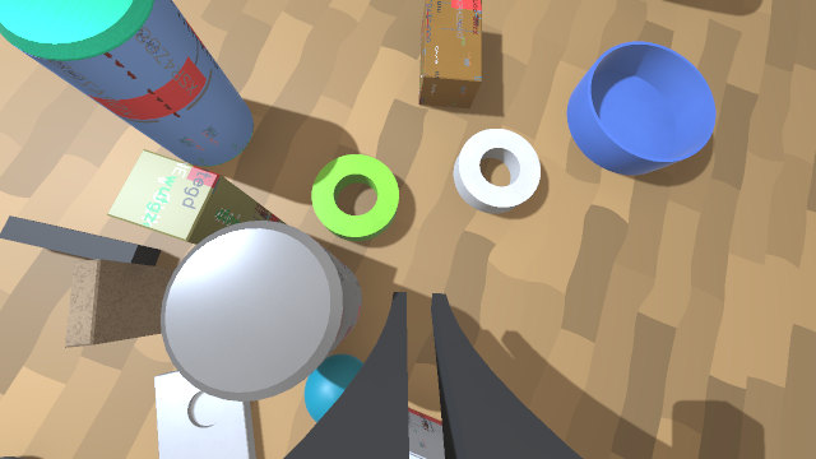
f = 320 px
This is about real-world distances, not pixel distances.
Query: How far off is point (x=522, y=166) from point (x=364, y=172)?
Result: 4.8 inches
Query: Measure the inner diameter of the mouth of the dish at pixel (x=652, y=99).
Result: 4.0 inches
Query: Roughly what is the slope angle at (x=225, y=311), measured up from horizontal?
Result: 0 deg
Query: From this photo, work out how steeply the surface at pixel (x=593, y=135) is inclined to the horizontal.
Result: 87 deg
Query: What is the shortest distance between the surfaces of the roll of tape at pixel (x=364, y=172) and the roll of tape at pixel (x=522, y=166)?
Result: 1.9 inches
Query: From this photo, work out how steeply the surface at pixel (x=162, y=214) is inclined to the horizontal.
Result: 0 deg
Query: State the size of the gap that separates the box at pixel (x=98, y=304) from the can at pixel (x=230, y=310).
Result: 1.8 inches
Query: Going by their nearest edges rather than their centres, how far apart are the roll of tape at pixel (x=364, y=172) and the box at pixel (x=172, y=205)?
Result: 0.9 inches
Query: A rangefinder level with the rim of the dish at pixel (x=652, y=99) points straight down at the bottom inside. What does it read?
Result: 1.2 inches
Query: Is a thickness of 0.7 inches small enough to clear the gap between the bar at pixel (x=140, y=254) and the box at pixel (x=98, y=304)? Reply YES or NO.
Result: YES
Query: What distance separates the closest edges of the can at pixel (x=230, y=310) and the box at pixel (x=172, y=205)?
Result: 0.3 inches
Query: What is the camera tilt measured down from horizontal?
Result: 78 deg
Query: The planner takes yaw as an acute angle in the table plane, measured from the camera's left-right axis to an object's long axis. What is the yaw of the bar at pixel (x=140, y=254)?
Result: 13 deg
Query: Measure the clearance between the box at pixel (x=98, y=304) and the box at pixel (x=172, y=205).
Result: 0.9 inches
